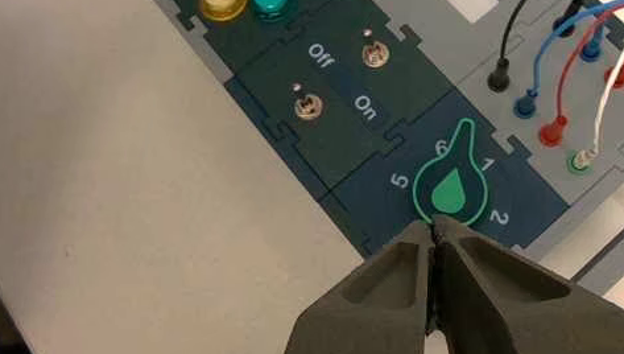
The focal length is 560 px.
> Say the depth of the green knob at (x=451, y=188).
30.2 cm
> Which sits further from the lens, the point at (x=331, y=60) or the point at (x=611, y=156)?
the point at (x=331, y=60)
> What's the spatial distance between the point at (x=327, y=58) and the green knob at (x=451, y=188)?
11.8 cm
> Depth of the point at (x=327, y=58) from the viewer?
35.6 cm
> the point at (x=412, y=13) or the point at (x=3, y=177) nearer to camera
the point at (x=412, y=13)
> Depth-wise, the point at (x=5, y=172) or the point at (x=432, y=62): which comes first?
the point at (x=432, y=62)
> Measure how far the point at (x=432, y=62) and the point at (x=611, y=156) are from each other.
12.2 cm
